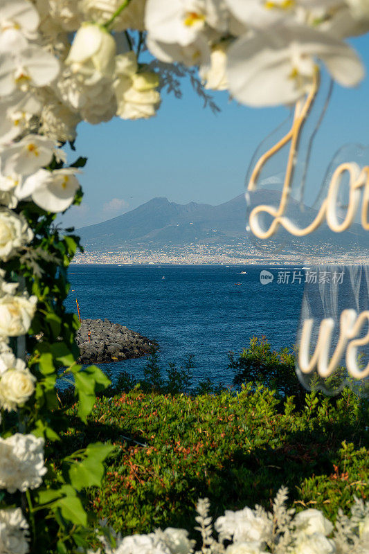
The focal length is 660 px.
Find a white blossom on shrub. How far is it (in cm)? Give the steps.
Position in the image: (135, 88)
Opposite edges: (124, 54), (144, 118)
Apparent size = sqrt((144 - 124)^2 + (118 - 54)^2) = 67 px
Real size ≈ 6.3 cm
Distance from the camera = focal length * real size / apparent size = 660 * 6.3 / 67 = 62.1 cm
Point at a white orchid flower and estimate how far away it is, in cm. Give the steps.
Position in the image: (286, 65)
Opposite edges: (227, 72), (357, 55)
Apparent size = sqrt((357 - 227)^2 + (72 - 55)^2) = 131 px
Real size ≈ 9.9 cm
Distance from the camera = focal length * real size / apparent size = 660 * 9.9 / 131 = 49.9 cm
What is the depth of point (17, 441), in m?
0.72
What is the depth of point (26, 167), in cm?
62.5
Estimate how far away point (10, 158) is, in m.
0.62
